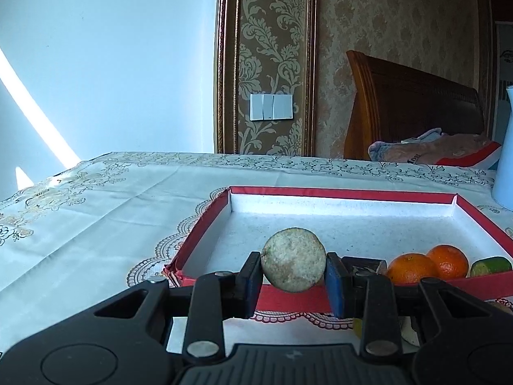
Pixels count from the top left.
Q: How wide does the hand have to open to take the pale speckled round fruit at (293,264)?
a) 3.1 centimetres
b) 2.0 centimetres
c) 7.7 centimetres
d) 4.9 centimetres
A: a)
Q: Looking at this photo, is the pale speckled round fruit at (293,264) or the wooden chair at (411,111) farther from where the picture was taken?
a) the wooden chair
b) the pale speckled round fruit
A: a)
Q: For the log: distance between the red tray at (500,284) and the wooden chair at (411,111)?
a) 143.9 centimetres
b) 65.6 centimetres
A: a)
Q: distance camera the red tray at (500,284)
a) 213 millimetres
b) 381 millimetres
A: a)
